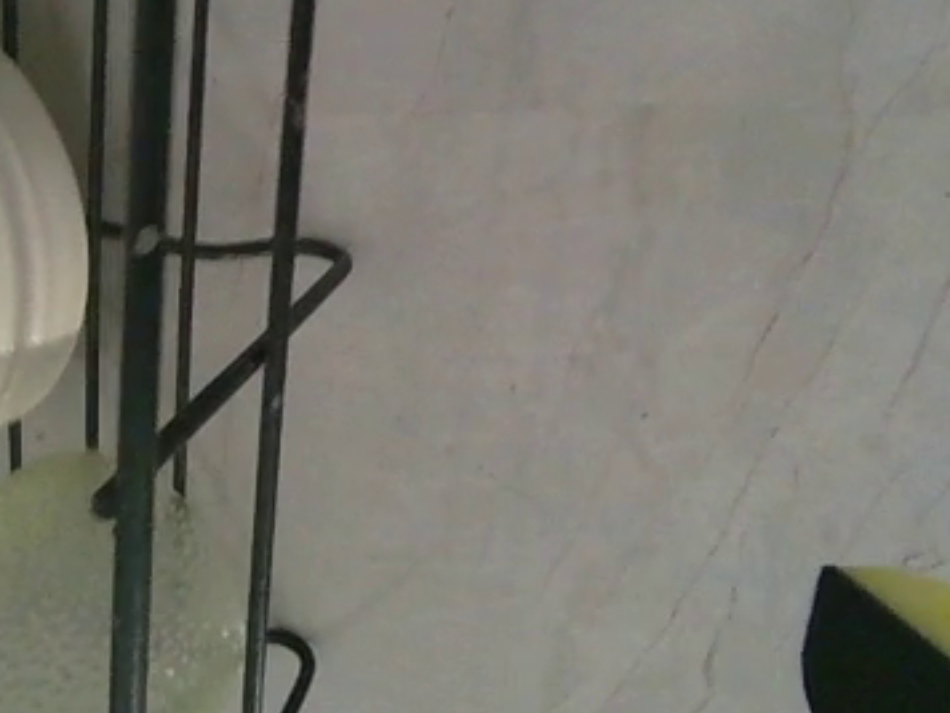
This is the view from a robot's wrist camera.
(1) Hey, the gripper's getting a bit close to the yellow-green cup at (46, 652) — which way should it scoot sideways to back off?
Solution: right
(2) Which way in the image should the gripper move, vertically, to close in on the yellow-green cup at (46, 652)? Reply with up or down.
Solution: down
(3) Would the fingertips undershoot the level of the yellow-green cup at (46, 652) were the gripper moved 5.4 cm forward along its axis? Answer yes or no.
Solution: yes
